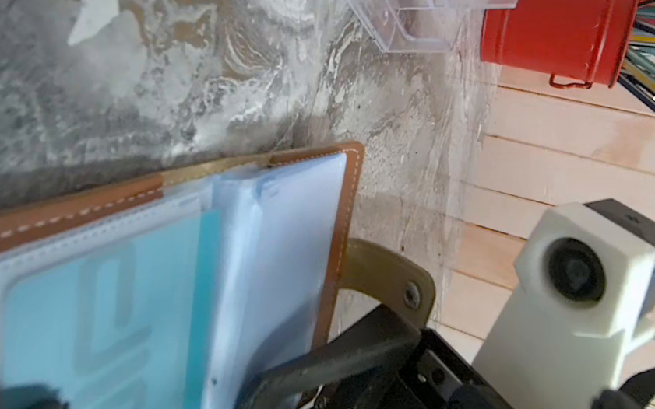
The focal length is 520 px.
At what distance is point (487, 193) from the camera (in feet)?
2.43

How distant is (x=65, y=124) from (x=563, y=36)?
0.43m

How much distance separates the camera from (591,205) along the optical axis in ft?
0.60

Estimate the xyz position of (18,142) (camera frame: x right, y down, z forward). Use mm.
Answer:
(-52, -10, 88)

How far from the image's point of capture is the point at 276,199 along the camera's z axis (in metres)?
0.16

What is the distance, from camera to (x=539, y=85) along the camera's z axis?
70.9 centimetres

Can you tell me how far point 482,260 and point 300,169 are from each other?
631 millimetres

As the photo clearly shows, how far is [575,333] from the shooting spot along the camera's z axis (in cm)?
18.1

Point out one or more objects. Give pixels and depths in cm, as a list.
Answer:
- teal credit card [113, 345]: 11.3 cm

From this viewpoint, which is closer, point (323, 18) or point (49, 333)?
point (49, 333)

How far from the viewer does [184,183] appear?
123 mm

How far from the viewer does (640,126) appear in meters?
0.67

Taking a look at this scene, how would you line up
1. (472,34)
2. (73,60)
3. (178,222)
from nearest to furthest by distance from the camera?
(73,60)
(178,222)
(472,34)

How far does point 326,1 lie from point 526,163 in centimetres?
61.2

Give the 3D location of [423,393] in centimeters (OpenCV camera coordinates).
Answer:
(3.8, 6.7, 21.8)

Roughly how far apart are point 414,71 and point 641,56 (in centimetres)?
23.9

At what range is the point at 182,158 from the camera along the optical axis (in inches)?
5.07

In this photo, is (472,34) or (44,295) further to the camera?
(472,34)
